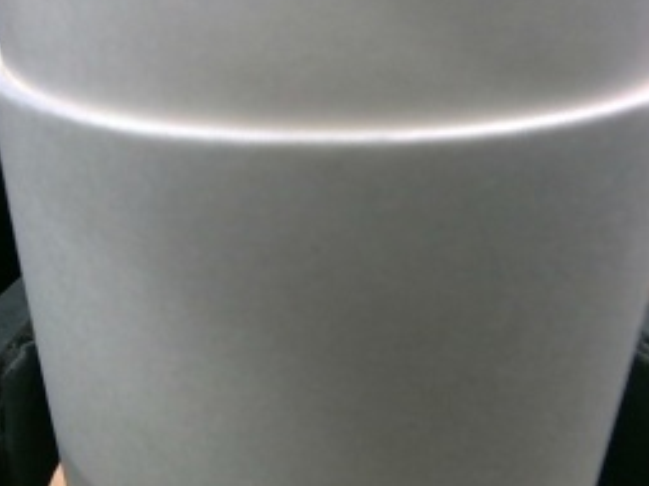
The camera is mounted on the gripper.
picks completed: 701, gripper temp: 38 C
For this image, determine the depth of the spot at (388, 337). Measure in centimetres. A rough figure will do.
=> 4 centimeters.
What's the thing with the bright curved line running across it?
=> It's a smooth, plain grey-white rounded object that narrows toward the bottom, but I can't tell exactly what it is.
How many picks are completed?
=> 701 picks
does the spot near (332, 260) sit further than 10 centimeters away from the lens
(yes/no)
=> No.
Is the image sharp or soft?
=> Soft and a bit blurry
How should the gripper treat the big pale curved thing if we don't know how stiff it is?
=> Close on it slowly with light force so it doesn't get crushed or dented.
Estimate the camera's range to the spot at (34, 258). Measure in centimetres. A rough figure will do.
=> 5 centimeters.
